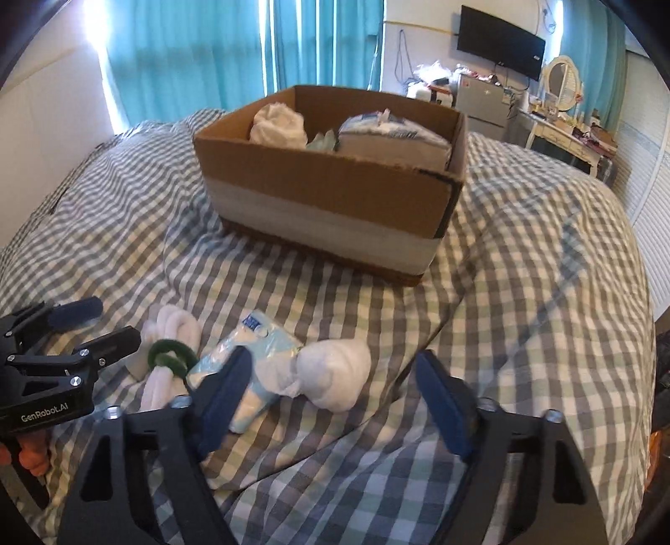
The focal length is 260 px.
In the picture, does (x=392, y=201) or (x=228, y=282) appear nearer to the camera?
(x=392, y=201)

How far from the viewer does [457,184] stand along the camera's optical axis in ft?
0.424

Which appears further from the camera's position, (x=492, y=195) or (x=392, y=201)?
(x=492, y=195)

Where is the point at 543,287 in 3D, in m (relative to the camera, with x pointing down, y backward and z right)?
(0.005, -0.148, 0.159)

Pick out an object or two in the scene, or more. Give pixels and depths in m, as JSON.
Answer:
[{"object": "cardboard box", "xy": [326, 188], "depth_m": 0.162}, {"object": "checked bed", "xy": [523, 293], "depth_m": 0.152}]

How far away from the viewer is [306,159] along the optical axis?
0.149 m

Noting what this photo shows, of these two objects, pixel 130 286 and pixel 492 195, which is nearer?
pixel 130 286

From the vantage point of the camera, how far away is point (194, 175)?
328 millimetres

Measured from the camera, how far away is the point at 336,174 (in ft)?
0.494

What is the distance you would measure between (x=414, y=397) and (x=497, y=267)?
120 millimetres

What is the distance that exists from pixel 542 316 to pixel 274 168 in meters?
0.210

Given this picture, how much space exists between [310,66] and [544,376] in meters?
2.320

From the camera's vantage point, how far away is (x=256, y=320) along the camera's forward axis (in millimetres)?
172

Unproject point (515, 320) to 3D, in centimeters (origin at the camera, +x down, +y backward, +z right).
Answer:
(2.8, -14.4, 12.5)

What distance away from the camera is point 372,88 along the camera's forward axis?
164.0cm

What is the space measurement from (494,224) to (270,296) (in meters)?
0.223

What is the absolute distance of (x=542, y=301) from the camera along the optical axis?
0.464ft

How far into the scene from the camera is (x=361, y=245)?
0.191 metres
